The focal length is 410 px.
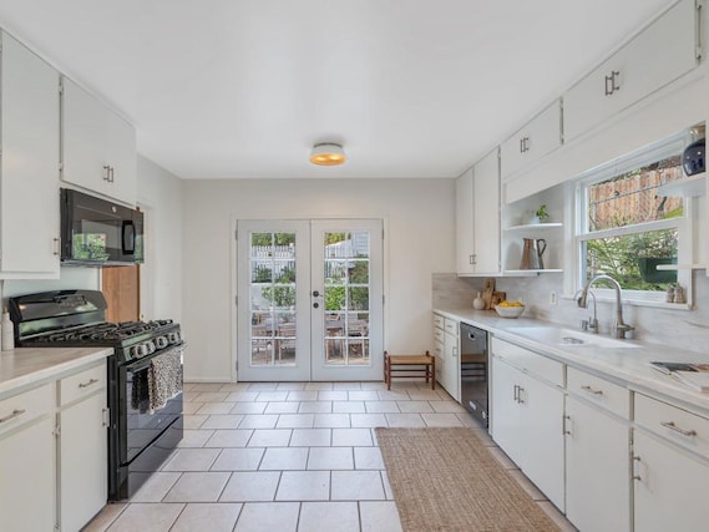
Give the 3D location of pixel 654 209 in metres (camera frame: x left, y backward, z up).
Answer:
(-1.73, -2.41, 0.32)

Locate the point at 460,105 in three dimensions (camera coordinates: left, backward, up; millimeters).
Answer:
(-693, -2710, 1057)

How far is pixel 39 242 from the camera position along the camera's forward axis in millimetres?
1997

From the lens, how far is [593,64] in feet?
7.14

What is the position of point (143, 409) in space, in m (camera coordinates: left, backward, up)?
(1.24, -2.36, -0.85)

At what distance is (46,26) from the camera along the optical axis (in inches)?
70.4

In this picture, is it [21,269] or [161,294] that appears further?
[161,294]

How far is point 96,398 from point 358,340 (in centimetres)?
306

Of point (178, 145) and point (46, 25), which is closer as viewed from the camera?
point (46, 25)

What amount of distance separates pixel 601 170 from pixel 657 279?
85cm

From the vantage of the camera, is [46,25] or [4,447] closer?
[4,447]

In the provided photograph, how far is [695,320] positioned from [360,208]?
3.26m

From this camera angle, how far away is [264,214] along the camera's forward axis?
4.69 meters

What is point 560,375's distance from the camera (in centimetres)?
212

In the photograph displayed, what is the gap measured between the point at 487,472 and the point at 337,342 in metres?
2.42

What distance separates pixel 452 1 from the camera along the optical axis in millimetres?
1684

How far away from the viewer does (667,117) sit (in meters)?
1.74

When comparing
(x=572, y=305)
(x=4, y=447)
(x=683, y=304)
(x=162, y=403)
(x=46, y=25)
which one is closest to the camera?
(x=4, y=447)

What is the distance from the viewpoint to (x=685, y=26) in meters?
1.64

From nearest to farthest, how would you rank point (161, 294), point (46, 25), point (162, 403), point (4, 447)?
point (4, 447) < point (46, 25) < point (162, 403) < point (161, 294)

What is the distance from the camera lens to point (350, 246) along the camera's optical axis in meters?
4.76

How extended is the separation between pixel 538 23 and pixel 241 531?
9.13ft

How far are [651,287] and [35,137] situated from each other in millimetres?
3413
